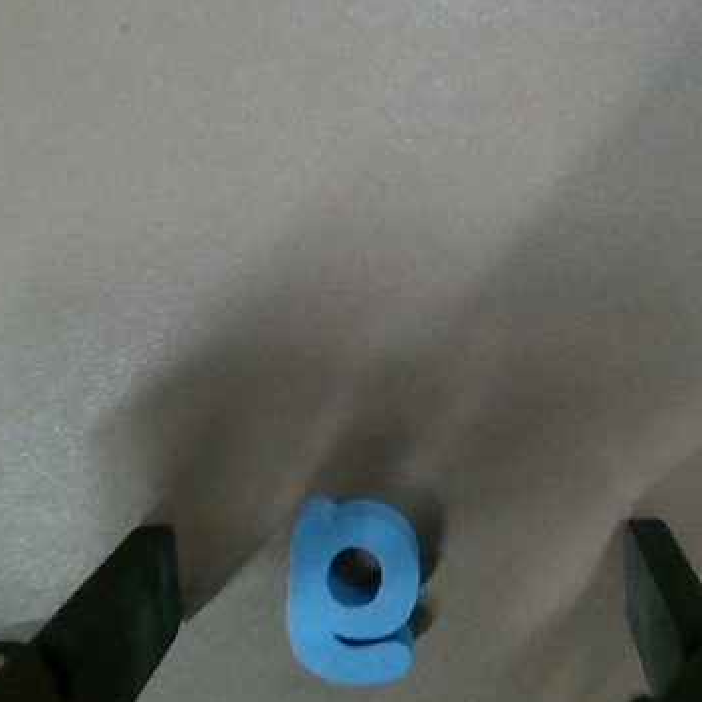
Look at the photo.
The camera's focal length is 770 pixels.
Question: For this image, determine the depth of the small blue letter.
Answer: 0.140 metres

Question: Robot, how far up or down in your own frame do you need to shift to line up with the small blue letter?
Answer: 0.006 metres down

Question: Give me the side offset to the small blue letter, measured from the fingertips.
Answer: 0.008 metres to the left

